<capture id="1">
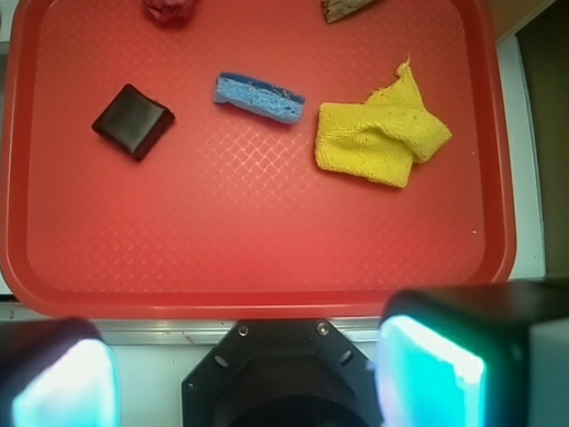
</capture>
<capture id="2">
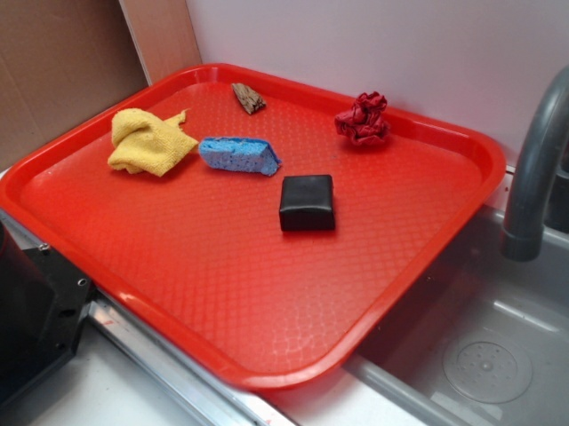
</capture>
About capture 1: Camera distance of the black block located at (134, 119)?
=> 27.0 cm
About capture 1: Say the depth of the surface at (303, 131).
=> 29.9 cm
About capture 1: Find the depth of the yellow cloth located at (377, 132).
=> 29.0 cm
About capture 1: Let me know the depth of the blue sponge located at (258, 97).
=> 28.1 cm
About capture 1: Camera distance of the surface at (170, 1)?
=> 27.7 cm
